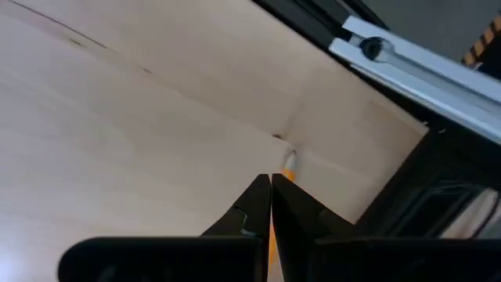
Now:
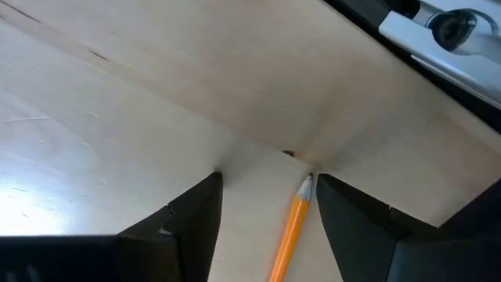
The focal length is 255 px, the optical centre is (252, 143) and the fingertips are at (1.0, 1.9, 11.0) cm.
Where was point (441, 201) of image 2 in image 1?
[381, 166]
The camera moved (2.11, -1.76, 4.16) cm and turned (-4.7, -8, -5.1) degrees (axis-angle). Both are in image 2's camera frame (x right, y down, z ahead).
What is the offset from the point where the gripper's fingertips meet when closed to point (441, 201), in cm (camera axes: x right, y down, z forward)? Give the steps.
Match in image 1: (381, 166)
Lens distortion: small
With the camera's turn undone = (381, 166) rotated by (4.7, 8, 5.1) degrees = (426, 160)
Parallax in y = 160 − 201 = -41 px
Pixels from centre = 160 − 143 = 17 px
Depth = (focal length × move down − pixels from centre × move ahead) ÷ parallax = (255 × (-1.76) − 17 × 4.16) ÷ (-41) = (-448.8 − 70.72) ÷ (-41) = -519.52 ÷ (-41) = 12.7 cm
Right of the camera ≈ 9.6 cm
Down from the camera ≈ 3.0 cm
From the fingertips = (right, down, depth) − fingertips = (9.6, 3.0, 12.7) − (1.0, 1.9, 11.0) = (8.6, 1.1, 1.7) cm
Between the fingers? no
